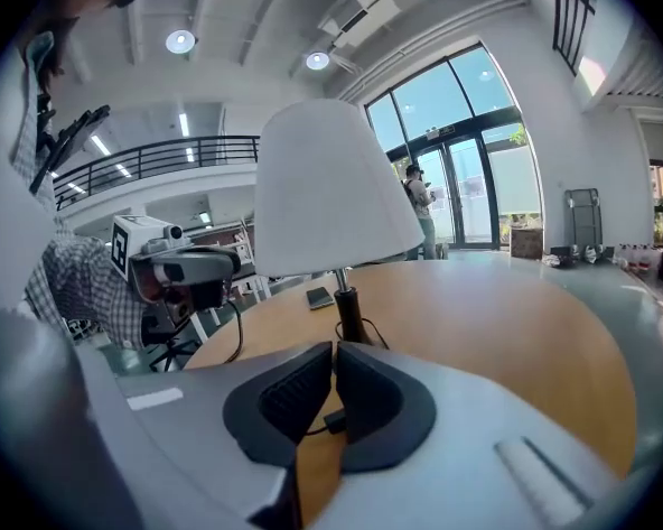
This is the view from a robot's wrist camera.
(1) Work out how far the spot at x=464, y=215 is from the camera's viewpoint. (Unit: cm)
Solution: Its depth is about 275.7 cm.
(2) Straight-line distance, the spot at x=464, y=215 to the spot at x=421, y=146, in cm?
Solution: They're about 170.4 cm apart.
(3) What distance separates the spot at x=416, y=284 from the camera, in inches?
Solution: It's 19.3 in away.
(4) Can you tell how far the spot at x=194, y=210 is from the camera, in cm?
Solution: 335.0 cm.
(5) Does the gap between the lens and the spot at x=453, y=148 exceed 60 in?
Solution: Yes
